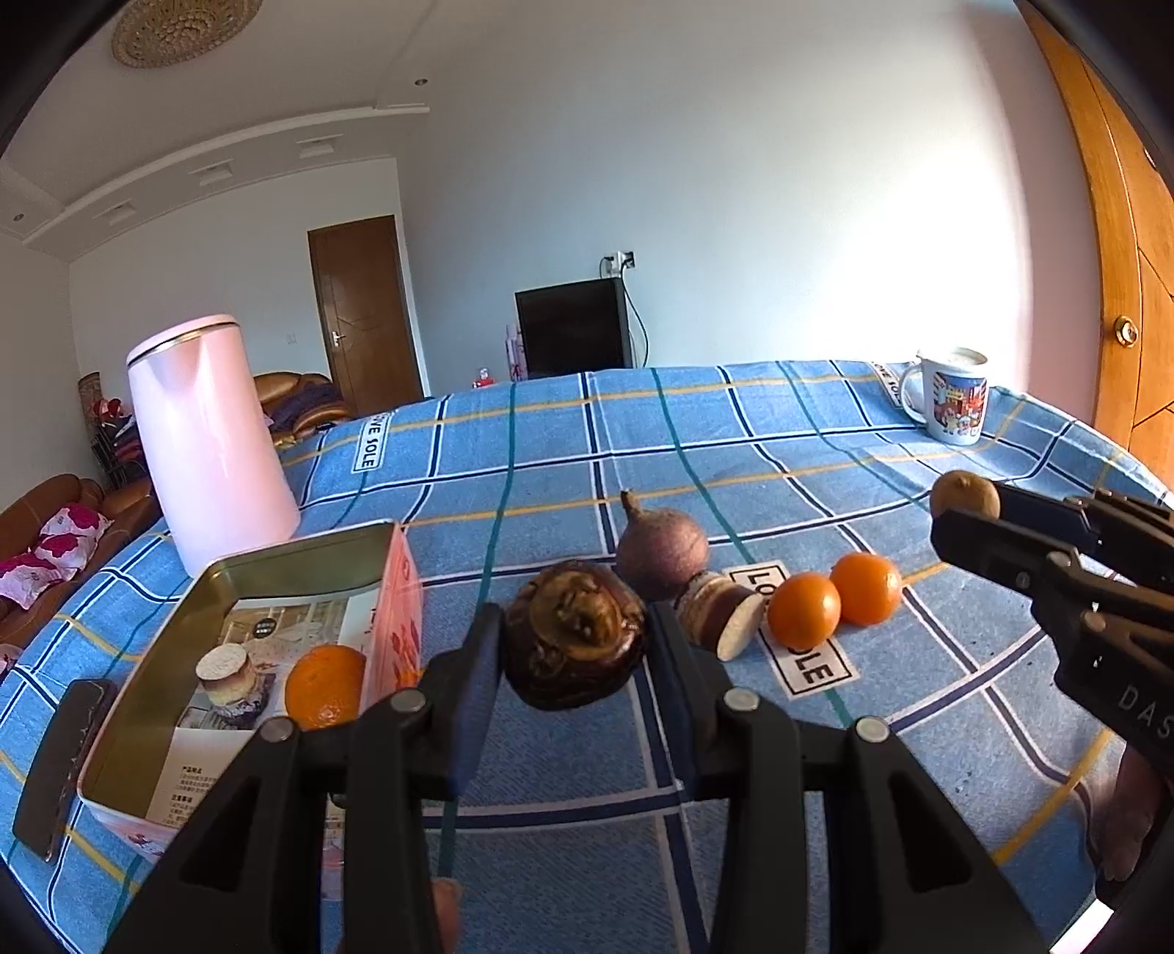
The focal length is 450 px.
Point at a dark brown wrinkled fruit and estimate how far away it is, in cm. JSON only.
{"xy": [572, 643], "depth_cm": 10.1}
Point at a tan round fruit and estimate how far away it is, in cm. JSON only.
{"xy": [960, 488], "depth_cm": 10.5}
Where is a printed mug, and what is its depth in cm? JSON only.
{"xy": [952, 402], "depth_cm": 35.0}
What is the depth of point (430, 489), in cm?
40.0
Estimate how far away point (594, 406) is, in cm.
45.3
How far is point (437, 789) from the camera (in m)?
0.062
